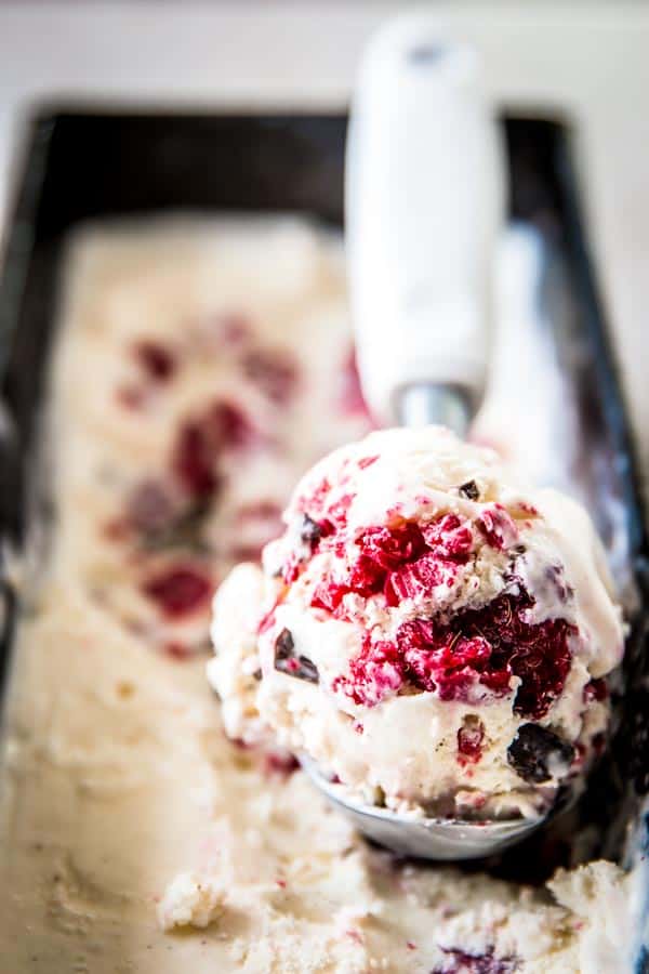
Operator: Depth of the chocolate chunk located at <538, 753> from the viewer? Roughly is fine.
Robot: 11 inches from the camera.
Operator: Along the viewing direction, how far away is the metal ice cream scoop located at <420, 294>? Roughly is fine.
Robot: About 14 inches from the camera.
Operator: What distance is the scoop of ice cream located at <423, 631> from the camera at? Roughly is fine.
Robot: Looks like 11 inches.
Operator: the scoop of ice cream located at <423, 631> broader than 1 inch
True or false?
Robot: True.
